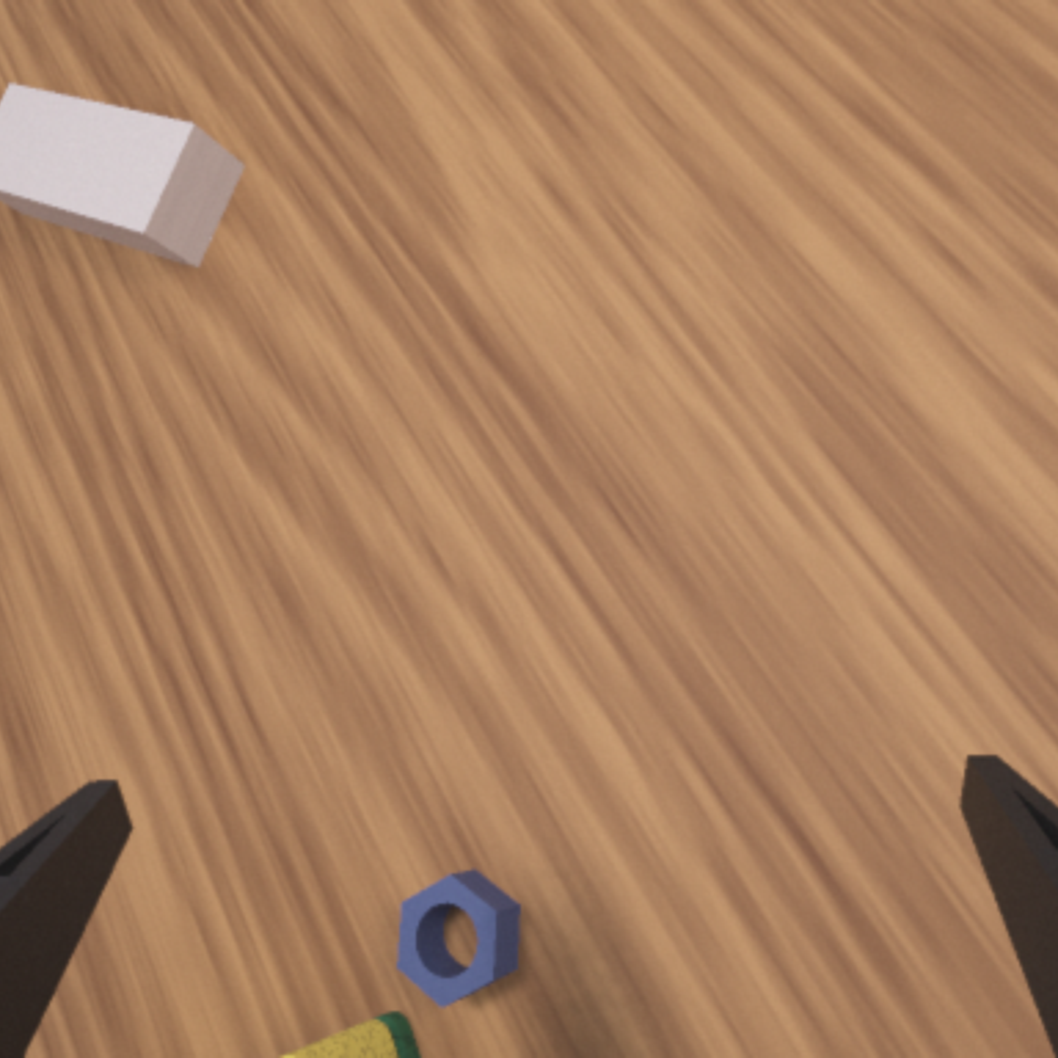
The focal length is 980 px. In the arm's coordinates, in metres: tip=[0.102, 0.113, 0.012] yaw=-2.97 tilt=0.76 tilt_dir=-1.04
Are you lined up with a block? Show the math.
Block: at (106, 172)
Spot straight below the gripper: (715, 782)
Offset right in the image ≈ -0.141 m
Offset up in the image ≈ 0.149 m
Image right, in the arm's axes = (cos(yaw), sin(yaw)) = (cos(-2.97), sin(-2.97)) = (-0.985, -0.171)
Image up, in the arm's axes = (-sin(yaw), cos(yaw)) = (0.171, -0.985)
Move = offset right × image right + offset up × image up = -0.141 × (-0.985, -0.171) + 0.149 × (0.171, -0.985) = (0.164, -0.123) m
New position = tip + move = (0.102, 0.113) + (0.164, -0.123) = (0.266, -0.010) m
Length of the move = √(0.164² + (-0.123)²) = 0.205 m
Lined up (within 0.02 m)? 0.205 ≥ 0.02, so no
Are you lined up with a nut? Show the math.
Nut: at (433, 951)
Spot straight below the gripper: (715, 782)
Offset right in the image ≈ -0.053 m
Offset up in the image ≈ -0.028 m
Image right, in the arm's axes = (cos(yaw), sin(yaw)) = (cos(-2.97), sin(-2.97)) = (-0.985, -0.171)
Image up, in the arm's axes = (-sin(yaw), cos(yaw)) = (0.171, -0.985)
Move = offset right × image right + offset up × image up = -0.053 × (-0.985, -0.171) + (-0.028) × (0.171, -0.985) = (0.047, 0.037) m
New position = tip + move = (0.102, 0.113) + (0.047, 0.037) = (0.149, 0.150) m
Length of the move = √(0.047² + 0.037²) = 0.060 m
Lined up (within 0.02 m)? 0.060 ≥ 0.02, so no
